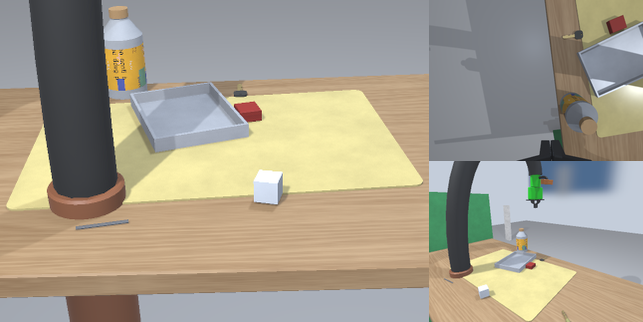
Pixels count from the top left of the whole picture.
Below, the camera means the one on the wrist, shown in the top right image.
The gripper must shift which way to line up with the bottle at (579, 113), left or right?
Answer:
right
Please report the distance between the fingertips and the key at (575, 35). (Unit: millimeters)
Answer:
305 millimetres
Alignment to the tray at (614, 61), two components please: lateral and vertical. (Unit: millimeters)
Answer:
right: 195 millimetres, up: 92 millimetres
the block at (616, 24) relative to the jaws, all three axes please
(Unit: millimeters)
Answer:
right: 184 millimetres, up: 181 millimetres, forward: 228 millimetres
